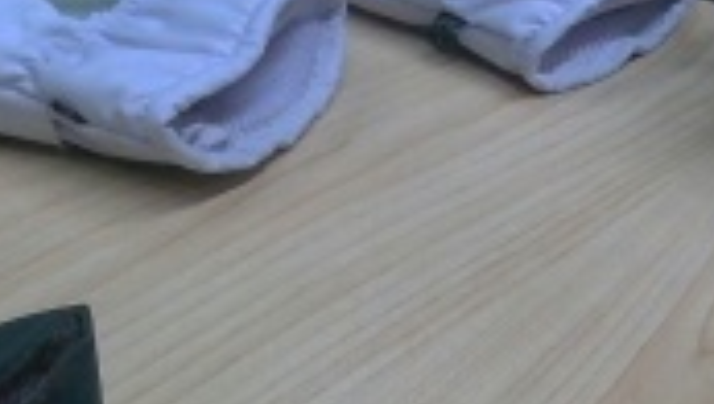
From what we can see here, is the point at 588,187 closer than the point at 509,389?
No

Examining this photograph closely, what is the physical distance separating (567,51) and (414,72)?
5.5 cm

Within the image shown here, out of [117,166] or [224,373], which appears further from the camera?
[117,166]

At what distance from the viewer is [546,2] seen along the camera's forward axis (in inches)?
12.27

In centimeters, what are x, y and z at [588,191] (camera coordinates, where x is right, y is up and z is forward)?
(6.9, 0.3, 26.3)

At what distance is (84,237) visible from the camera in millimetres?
235

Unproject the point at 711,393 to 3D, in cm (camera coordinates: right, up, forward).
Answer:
(7.8, -4.2, 18.6)

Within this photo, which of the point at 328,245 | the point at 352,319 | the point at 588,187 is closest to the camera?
the point at 352,319

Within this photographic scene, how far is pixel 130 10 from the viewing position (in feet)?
0.942

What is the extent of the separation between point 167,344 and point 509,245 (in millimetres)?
92

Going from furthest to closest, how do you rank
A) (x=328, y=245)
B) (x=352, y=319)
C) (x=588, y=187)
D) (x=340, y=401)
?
(x=588, y=187), (x=328, y=245), (x=352, y=319), (x=340, y=401)

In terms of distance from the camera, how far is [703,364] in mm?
194

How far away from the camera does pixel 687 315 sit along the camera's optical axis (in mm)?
211

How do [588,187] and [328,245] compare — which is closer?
[328,245]

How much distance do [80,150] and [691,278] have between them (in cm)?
17.7

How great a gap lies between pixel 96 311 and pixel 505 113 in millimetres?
155

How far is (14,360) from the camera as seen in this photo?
3.14 inches

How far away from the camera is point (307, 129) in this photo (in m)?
0.289

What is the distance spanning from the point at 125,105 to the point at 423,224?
8.1 cm

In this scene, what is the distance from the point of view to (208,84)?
24.2 centimetres

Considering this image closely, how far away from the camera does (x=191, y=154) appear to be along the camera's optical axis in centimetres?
24.0

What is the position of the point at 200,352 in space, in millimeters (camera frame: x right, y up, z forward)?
(-33, -33, 196)

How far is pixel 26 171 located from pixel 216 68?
0.207 feet
